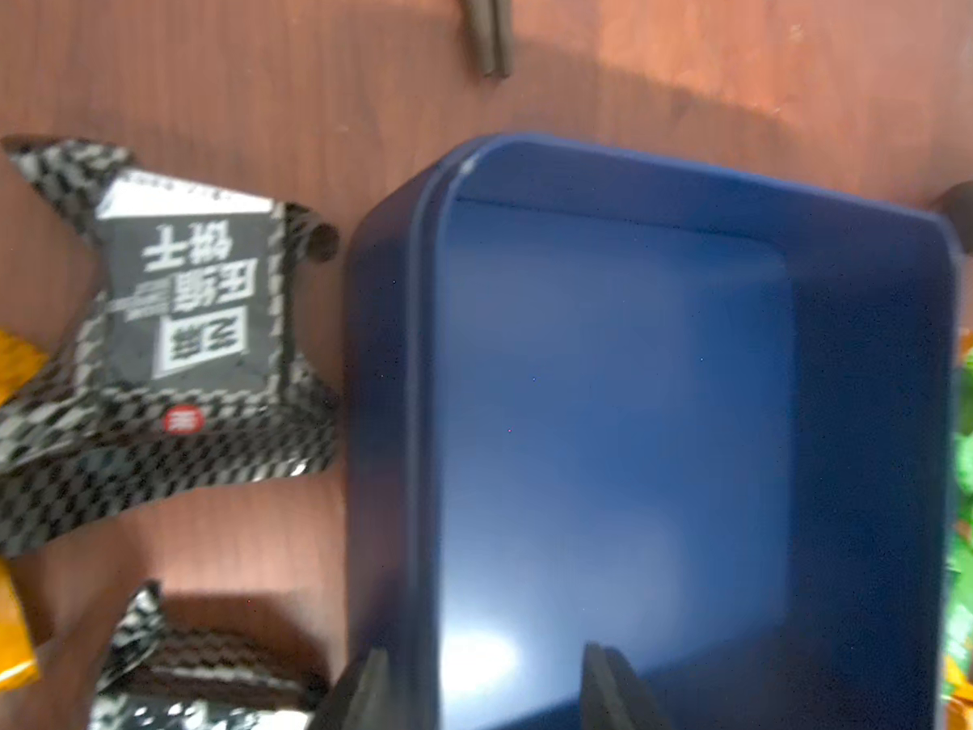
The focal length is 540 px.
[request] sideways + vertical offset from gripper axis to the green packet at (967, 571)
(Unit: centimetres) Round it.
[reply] right 24 centimetres; down 13 centimetres
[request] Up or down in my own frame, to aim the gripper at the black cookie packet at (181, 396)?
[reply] up
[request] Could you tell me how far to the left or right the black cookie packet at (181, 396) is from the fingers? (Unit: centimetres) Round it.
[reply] left 6 centimetres
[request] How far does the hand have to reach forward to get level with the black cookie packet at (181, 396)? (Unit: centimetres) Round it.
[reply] 3 centimetres
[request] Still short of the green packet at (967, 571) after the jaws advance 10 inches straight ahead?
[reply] nope
